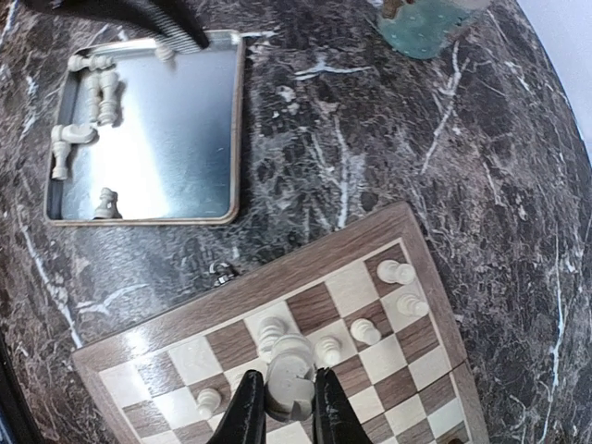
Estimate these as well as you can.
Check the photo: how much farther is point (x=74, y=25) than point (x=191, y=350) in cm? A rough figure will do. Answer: 4 centimetres.
